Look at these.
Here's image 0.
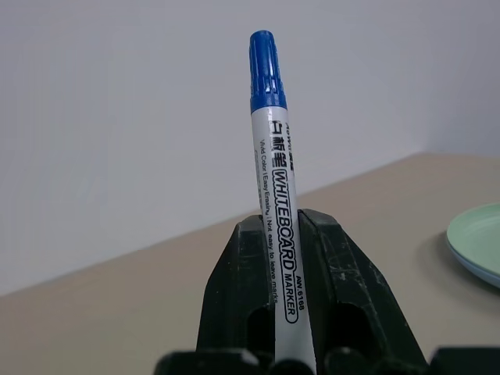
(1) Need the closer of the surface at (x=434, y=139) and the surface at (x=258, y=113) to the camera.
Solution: surface at (x=258, y=113)
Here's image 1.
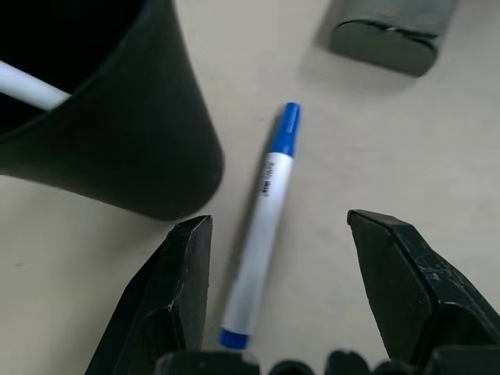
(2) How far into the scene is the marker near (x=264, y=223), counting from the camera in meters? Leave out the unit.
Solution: 0.147
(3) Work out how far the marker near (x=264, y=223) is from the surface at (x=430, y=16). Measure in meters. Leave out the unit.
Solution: 0.138
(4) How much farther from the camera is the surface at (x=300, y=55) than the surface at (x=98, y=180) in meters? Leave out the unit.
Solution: 0.095
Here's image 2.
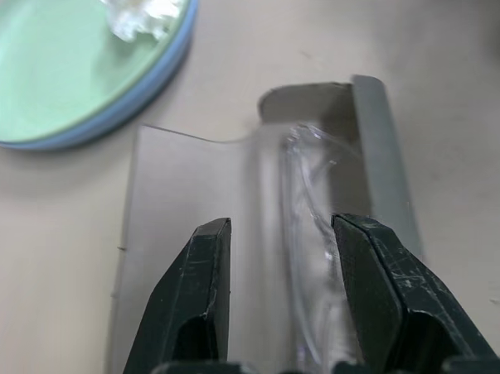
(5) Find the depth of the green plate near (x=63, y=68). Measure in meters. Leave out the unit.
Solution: 0.239
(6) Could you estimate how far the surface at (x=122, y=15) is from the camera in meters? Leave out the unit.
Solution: 0.224
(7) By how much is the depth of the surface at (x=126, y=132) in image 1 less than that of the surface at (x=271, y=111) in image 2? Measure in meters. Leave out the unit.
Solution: 0.086
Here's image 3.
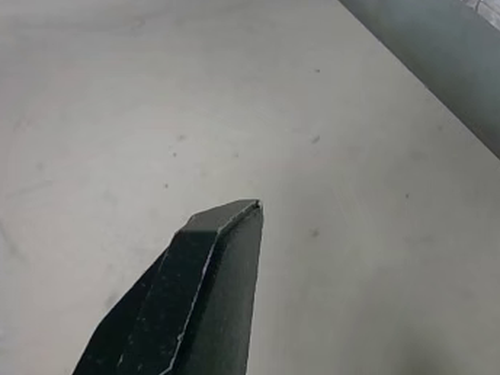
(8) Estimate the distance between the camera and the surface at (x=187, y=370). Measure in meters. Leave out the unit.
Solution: 0.064
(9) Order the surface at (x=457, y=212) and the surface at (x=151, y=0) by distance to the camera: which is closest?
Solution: surface at (x=457, y=212)
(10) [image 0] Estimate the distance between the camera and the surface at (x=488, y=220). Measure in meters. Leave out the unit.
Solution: 0.417
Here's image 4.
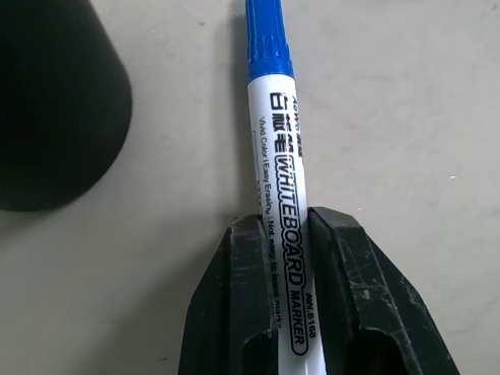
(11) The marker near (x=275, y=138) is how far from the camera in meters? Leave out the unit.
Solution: 0.102
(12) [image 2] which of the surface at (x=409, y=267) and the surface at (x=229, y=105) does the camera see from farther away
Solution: surface at (x=229, y=105)
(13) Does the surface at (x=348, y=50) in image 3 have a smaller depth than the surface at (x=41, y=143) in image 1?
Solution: nope
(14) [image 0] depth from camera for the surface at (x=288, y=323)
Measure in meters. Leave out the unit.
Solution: 0.086
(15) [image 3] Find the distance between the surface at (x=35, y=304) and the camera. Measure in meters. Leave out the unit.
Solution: 0.139
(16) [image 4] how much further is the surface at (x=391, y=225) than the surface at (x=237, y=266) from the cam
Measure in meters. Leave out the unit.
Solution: 0.041
